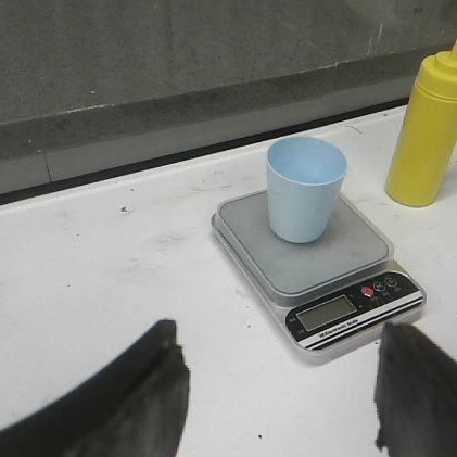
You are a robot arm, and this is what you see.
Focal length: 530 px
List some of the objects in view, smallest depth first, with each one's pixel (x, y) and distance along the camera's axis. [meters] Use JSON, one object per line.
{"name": "silver digital kitchen scale", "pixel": [332, 295], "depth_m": 0.492}
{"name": "light blue cup", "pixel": [305, 175], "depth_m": 0.525}

